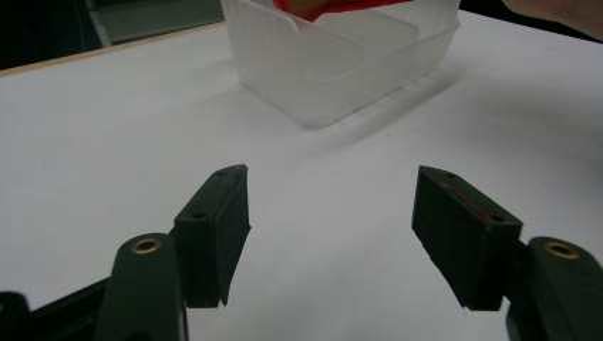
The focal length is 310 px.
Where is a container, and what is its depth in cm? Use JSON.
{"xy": [323, 66], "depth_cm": 29.4}
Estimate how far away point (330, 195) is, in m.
0.219
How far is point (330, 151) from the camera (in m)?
0.254
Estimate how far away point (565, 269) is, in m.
0.060
